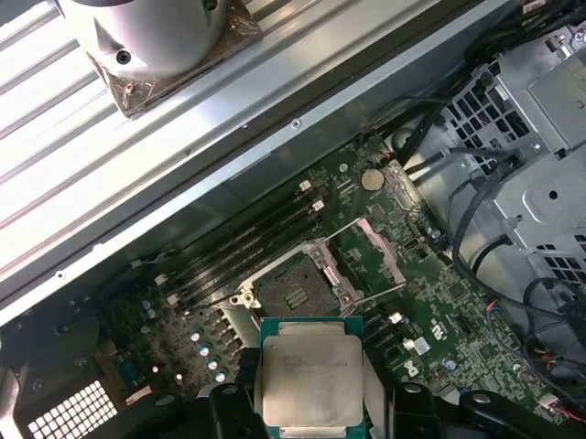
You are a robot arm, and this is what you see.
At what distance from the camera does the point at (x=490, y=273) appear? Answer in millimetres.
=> approx. 332 mm
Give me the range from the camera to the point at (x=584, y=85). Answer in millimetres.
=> approx. 245 mm
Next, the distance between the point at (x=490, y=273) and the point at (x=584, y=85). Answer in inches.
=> approx. 6.5 in
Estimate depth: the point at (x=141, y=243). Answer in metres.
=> approx. 0.250 m
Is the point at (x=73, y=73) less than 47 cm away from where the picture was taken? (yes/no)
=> yes
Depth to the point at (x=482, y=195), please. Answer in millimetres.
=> approx. 257 mm
